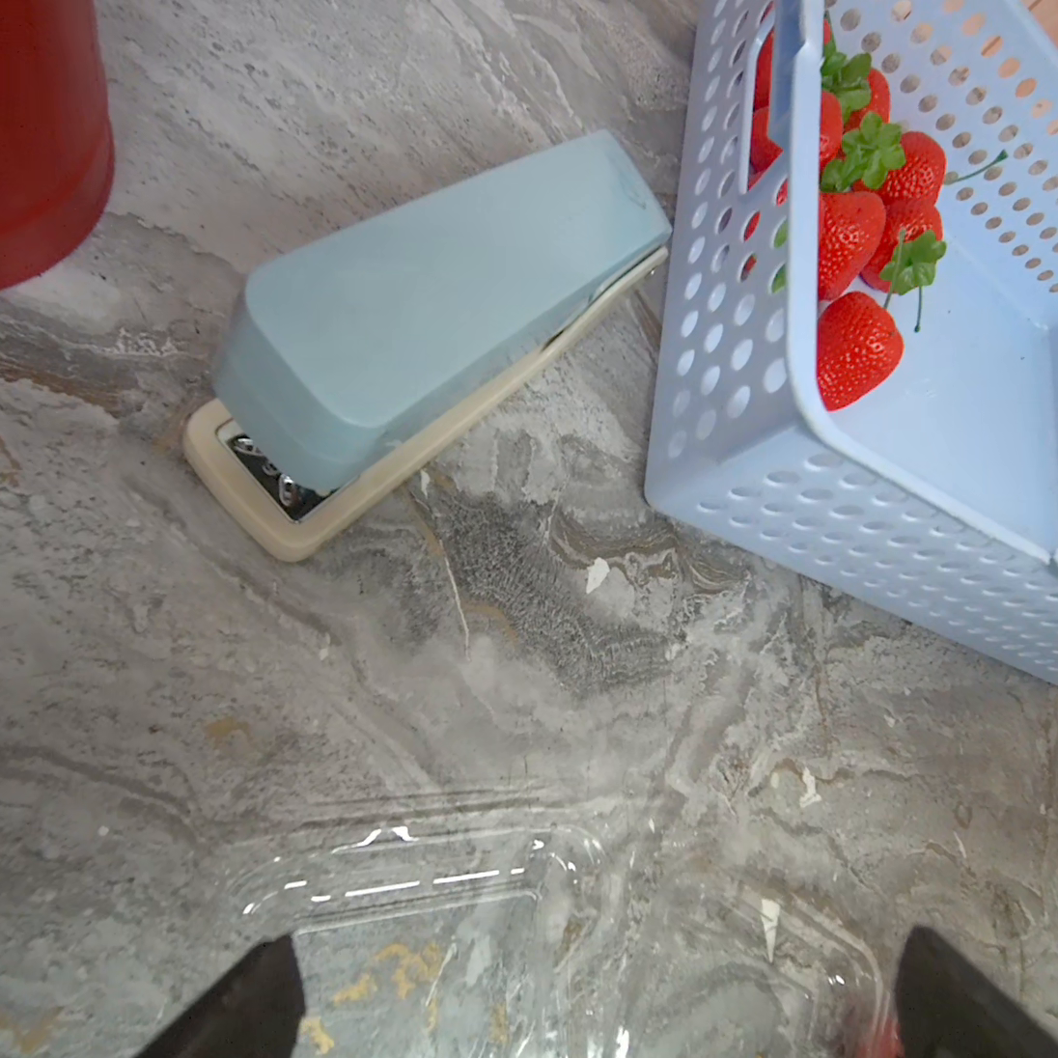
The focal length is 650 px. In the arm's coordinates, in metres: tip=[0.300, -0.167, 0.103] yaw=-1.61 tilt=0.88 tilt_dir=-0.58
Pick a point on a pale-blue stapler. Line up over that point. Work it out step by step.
Pale-blue stapler: pixel (437, 299)
Spot straight below the gripper: (412, 877)
Error right in the image ≈ -0.022 m, ignoring height (the point only appears right of the landing spot because of the viewpoint)
Error up in the image ≈ 0.112 m
Image right, in the arm's axes = (cos(yaw), sin(yaw)) = (cos(-1.61), sin(-1.61)) = (-0.039, -0.999)
Image up, in the arm's axes = (-sin(yaw), cos(yaw)) = (0.999, -0.039)
Move = error right × image right + error up × image up = -0.022 × (-0.039, -0.999) + 0.112 × (0.999, -0.039) = (0.113, 0.018) m
Goal = tip + move = (0.300, -0.167) + (0.113, 0.018) = (0.413, -0.149) m
Distance to move = √(0.113² + 0.018²) = 0.114 m
Lined up already (within 0.02 m)? 0.114 ≥ 0.02, so no
